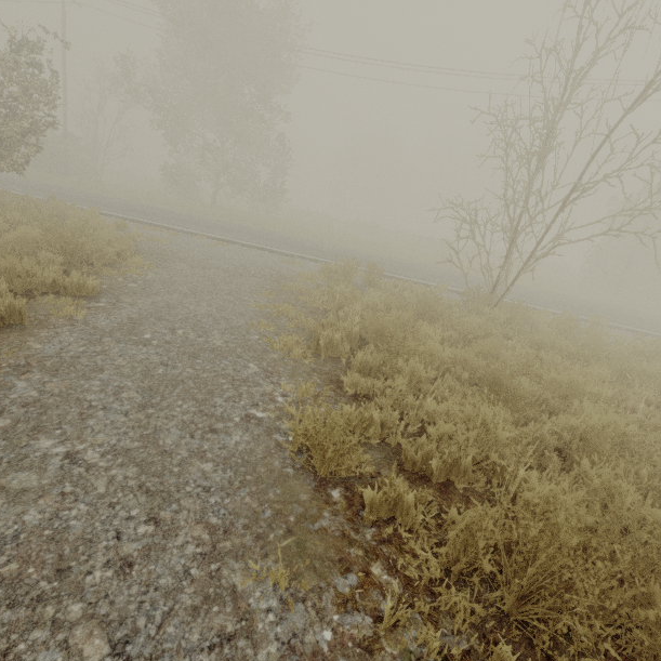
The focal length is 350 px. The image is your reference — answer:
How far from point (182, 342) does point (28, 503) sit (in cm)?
277

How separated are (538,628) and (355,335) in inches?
166

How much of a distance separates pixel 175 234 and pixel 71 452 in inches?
442

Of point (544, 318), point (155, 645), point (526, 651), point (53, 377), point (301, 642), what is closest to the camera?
point (155, 645)

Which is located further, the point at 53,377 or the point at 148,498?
the point at 53,377

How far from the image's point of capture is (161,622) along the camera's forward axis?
172 cm

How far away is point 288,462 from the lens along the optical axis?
117 inches

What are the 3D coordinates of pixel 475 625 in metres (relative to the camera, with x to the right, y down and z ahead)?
(0.85, 1.73, 1.98)

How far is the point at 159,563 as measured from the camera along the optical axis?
6.52 ft

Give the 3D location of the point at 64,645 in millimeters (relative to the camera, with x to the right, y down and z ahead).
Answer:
(-1220, 1444, 1570)

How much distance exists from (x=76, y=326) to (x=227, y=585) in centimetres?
417

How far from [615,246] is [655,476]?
26.8 metres

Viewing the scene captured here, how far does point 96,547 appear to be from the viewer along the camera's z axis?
2002 millimetres

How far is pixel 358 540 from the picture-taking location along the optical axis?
2.37m

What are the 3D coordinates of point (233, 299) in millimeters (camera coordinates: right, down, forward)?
(-2009, -641, 7169)

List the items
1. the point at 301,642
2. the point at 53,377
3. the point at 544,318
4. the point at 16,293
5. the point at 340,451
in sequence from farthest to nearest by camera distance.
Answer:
the point at 544,318, the point at 16,293, the point at 53,377, the point at 340,451, the point at 301,642

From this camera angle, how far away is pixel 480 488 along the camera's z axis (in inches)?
121

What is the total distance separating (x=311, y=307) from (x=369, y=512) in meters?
5.53

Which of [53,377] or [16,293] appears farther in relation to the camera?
[16,293]

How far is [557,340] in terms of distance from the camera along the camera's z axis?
22.6 feet

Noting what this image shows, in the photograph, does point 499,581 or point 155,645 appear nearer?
point 155,645

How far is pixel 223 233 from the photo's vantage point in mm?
13918

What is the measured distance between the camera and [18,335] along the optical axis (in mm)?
4110
